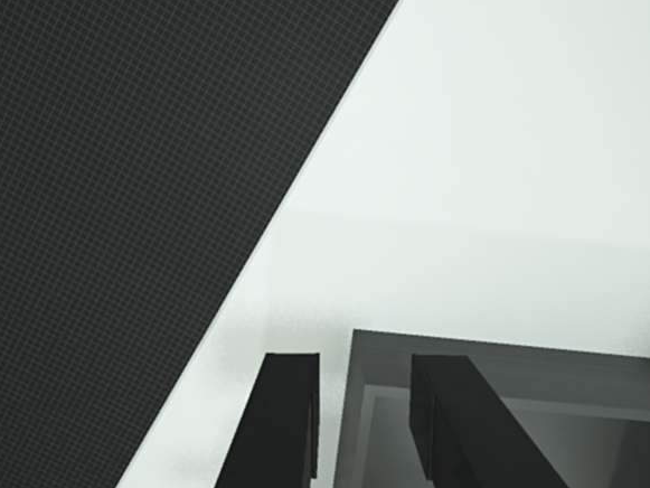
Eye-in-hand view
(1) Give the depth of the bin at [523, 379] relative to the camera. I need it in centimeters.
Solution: It's about 19.4 centimeters away.
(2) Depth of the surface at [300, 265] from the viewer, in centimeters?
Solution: Around 22.6 centimeters.
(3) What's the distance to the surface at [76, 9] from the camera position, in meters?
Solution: 0.912 meters, roughly.
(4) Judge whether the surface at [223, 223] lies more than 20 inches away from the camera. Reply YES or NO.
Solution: YES
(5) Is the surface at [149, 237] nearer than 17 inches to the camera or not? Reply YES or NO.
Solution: NO
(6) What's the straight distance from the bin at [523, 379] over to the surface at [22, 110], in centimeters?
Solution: I get 111.8 centimeters.
